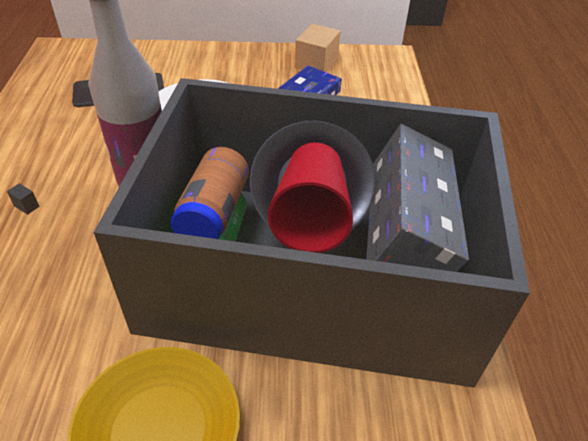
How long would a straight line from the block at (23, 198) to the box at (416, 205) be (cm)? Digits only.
51.3
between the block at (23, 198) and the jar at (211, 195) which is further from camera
block
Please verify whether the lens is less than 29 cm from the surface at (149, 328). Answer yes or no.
No
